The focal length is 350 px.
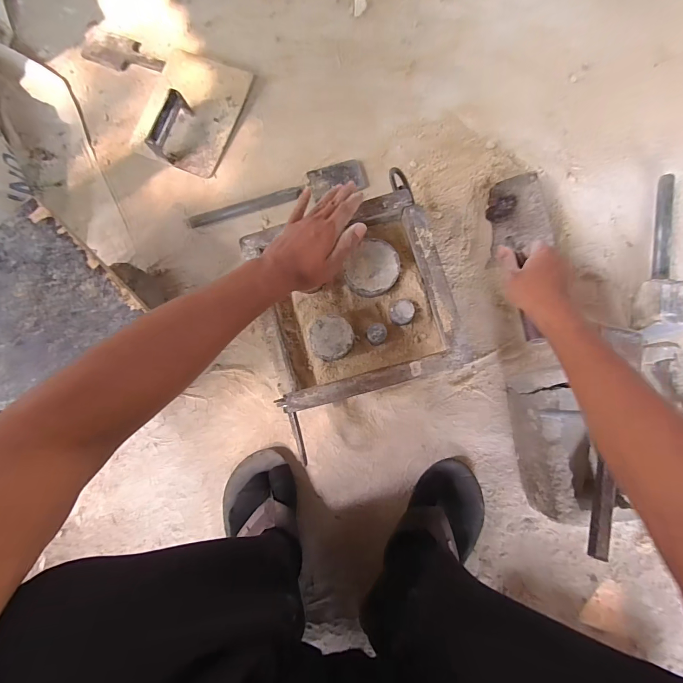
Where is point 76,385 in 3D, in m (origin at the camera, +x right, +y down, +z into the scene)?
(-0.156, 0.026, 0.207)

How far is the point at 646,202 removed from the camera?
56.8cm

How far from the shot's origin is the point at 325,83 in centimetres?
62.8

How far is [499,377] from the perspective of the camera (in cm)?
55.7

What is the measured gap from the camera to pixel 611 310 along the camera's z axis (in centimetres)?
55.5

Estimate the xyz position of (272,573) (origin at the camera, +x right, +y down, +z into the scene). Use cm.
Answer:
(-9.0, 30.4, 46.2)

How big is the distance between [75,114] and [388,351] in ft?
2.354

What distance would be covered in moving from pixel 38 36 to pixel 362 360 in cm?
88.5

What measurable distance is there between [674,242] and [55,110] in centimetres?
110.1

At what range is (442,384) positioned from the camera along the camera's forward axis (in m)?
0.557

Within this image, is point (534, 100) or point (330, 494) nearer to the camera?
point (330, 494)

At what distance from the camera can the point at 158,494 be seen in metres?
0.548

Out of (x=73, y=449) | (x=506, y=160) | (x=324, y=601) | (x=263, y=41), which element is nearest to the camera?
(x=73, y=449)

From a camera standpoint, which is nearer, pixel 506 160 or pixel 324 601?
pixel 324 601

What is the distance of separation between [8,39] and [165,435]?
2.686ft

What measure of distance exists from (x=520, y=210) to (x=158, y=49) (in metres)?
0.705

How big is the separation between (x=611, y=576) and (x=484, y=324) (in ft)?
1.335

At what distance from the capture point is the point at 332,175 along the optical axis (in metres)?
0.591

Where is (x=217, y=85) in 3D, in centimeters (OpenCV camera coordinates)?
(-21.7, -45.0, 61.7)

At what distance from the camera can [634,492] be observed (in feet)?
0.962

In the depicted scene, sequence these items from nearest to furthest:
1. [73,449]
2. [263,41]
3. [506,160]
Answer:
1. [73,449]
2. [506,160]
3. [263,41]

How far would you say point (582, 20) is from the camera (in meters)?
0.620

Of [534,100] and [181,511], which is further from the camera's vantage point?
[534,100]
